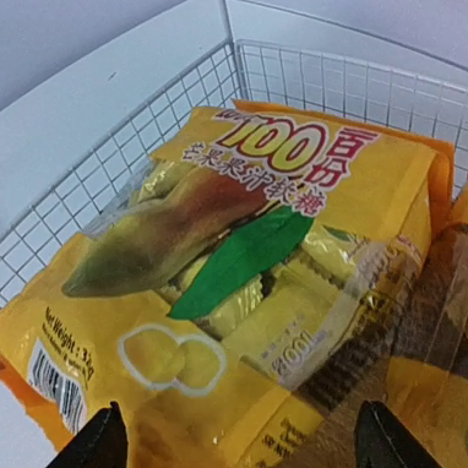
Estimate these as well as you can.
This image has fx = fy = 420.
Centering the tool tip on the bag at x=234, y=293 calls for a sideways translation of 1 mm to the left.
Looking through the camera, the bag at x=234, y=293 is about 130 mm away.
